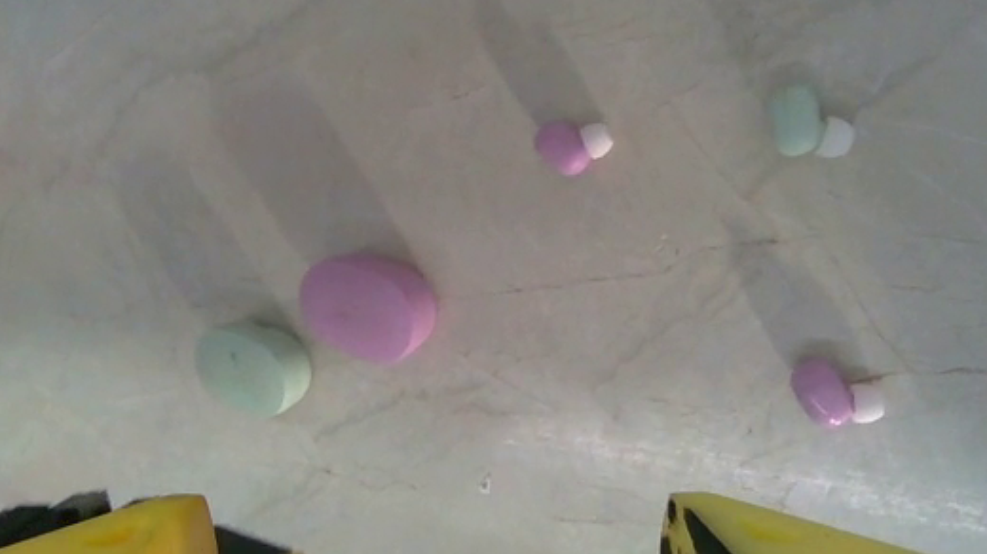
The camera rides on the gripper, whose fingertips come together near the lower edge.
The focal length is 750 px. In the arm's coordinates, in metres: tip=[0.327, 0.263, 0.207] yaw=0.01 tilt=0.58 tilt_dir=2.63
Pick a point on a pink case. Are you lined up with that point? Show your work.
Pink case: at (369, 308)
Going straight down, the gripper lands at: (710, 264)
Gap right in the image ≈ -0.127 m
Gap up in the image ≈ -0.025 m
Image right, in the arm's axes = (cos(yaw), sin(yaw)) = (cos(0.01), sin(0.01)) = (1.000, 0.010)
Image up, in the arm's axes = (-sin(yaw), cos(yaw)) = (-0.010, 1.000)
Move = gap right × image right + gap up × image up = -0.127 × (1.000, 0.010) + (-0.025) × (-0.010, 1.000) = (-0.127, -0.026) m
Goal = tip + move = (0.327, 0.263) + (-0.127, -0.026) = (0.200, 0.237) m
Distance to move = √((-0.127)² + (-0.026)²) = 0.130 m
Lined up (within 0.02 m)? 0.130 ≥ 0.02, so no
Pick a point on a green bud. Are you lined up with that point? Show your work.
Green bud: at (807, 124)
Going straight down, the gripper lands at: (710, 264)
Gap right in the image ≈ 0.027 m
Gap up in the image ≈ 0.048 m
Image right, in the arm's axes = (cos(yaw), sin(yaw)) = (cos(0.01), sin(0.01)) = (1.000, 0.010)
Image up, in the arm's axes = (-sin(yaw), cos(yaw)) = (-0.010, 1.000)
Move = gap right × image right + gap up × image up = 0.027 × (1.000, 0.010) + 0.048 × (-0.010, 1.000) = (0.027, 0.048) m
Goal = tip + move = (0.327, 0.263) + (0.027, 0.048) = (0.354, 0.311) m
Distance to move = √(0.027² + 0.048²) = 0.055 m
Lined up (within 0.02 m)? 0.055 ≥ 0.02, so no
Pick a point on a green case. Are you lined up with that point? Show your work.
Green case: at (253, 369)
Going straight down, the gripper lands at: (710, 264)
Gap right in the image ≈ -0.197 m
Gap up in the image ≈ -0.064 m
Image right, in the arm's axes = (cos(yaw), sin(yaw)) = (cos(0.01), sin(0.01)) = (1.000, 0.010)
Image up, in the arm's axes = (-sin(yaw), cos(yaw)) = (-0.010, 1.000)
Move = gap right × image right + gap up × image up = -0.197 × (1.000, 0.010) + (-0.064) × (-0.010, 1.000) = (-0.196, -0.066) m
Goal = tip + move = (0.327, 0.263) + (-0.196, -0.066) = (0.131, 0.197) m
Distance to move = √((-0.196)² + (-0.066)²) = 0.207 m
Lined up (within 0.02 m)? 0.207 ≥ 0.02, so no
